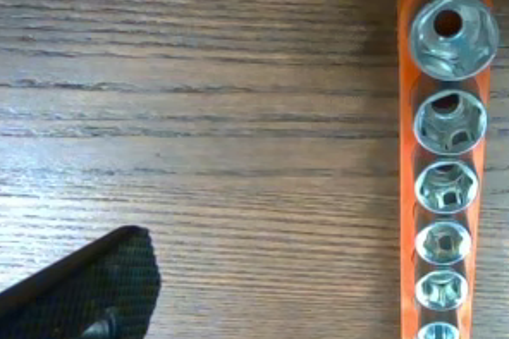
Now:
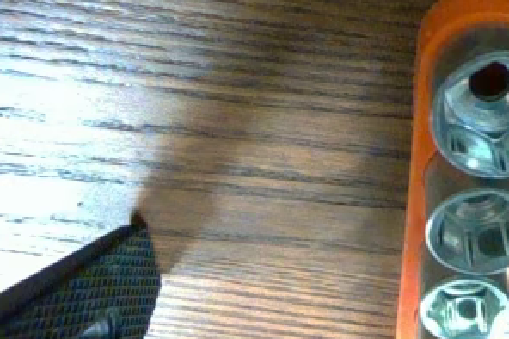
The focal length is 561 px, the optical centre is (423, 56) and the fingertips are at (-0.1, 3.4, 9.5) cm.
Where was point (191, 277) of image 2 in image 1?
[241, 209]
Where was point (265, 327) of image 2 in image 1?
[301, 248]
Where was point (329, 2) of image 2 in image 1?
out of view
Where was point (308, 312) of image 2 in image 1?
[333, 231]
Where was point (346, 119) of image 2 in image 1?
[351, 70]
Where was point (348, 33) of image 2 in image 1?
[349, 6]
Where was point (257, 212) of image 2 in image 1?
[291, 150]
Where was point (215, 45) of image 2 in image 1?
[255, 22]
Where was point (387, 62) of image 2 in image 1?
[378, 25]
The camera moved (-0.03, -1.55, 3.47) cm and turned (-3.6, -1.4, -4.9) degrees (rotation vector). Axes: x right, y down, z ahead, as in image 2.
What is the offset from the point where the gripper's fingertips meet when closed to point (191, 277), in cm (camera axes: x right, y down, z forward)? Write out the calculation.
In image 1: (241, 209)
Lens distortion: small
Without the rotation = (241, 209) rotated by (3.6, 1.4, 4.9) degrees = (248, 156)
Parallax in y = 156 - 277 = -121 px
Pixels from centre = 156 - 56 = 100 px
Depth = (focal length * move down - pixels from centre * move ahead) / parallax = (561 * (-1.55) - 100 * 3.47) / (-121) = (-869.55 - 347) / (-121) = -1216.55 / (-121) = 10.1 cm
Right of the camera = (x - centre x) * depth / focal length = (191 - 423) * 10.1 / 561 = -4.2 cm
Down from the camera = (y - centre y) * depth / focal length = (277 - 56) * 10.1 / 561 = 4.0 cm
From the fingertips = (right, down, depth) - fingertips = (-4.2, 4.0, 10.1) - (-0.1, 3.4, 9.5) = (-4.1, 0.6, 0.6) cm
Would the fingertips close on that exact spot? maybe
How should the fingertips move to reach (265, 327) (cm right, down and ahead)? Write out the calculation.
In image 1: (301, 248)
Lens distortion: small
Without the rotation = (301, 248) rotated by (3.6, 1.4, 4.9) degrees = (303, 198)
Parallax in y = 198 - 327 = -129 px
Pixels from centre = 198 - 56 = 142 px
Depth = (focal length * move down - pixels from centre * move ahead) / parallax = (561 * (-1.55) - 142 * 3.47) / (-129) = (-869.55 - 492.74) / (-129) = -1362.29 / (-129) = 10.6 cm
Right of the camera = (x - centre x) * depth / focal length = (265 - 423) * 10.6 / 561 = -3.0 cm
Down from the camera = (y - centre y) * depth / focal length = (327 - 56) * 10.6 / 561 = 5.1 cm
From the fingertips = (right, down, depth) - fingertips = (-3.0, 5.1, 10.6) - (-0.1, 3.4, 9.5) = (-2.9, 1.7, 1.1) cm
Would the fingertips close on that exact spot? no
